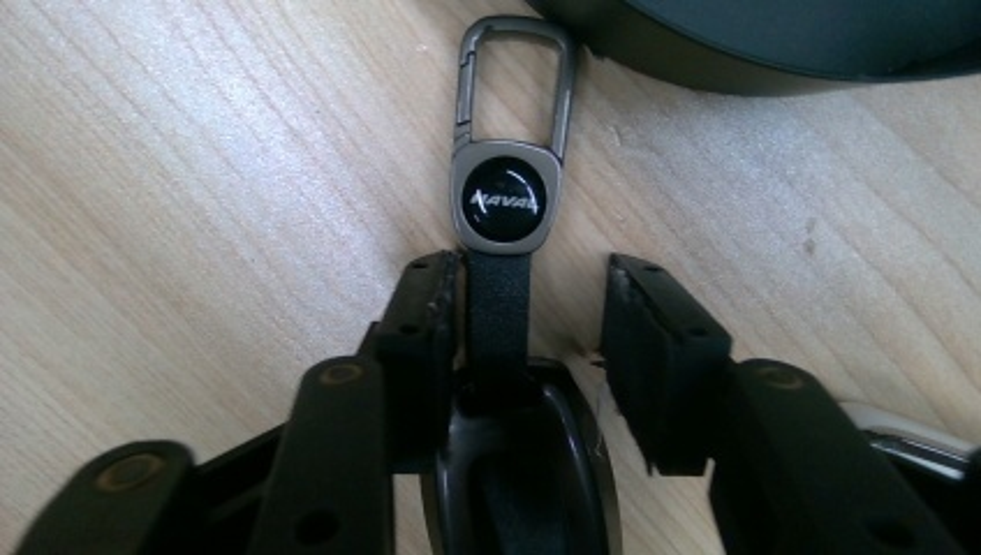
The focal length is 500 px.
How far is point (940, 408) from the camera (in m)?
0.113
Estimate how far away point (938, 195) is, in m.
0.100
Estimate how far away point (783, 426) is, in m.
0.058
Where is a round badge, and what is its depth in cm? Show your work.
Position in the image: (503, 200)
Opposite edges: (461, 200), (544, 200)
Size in the image = 544 - 461 = 83 px
True size ≈ 1.3 cm
Depth = focal length * true size / size in the image = 500 * 1.3 / 83 = 7.8 cm
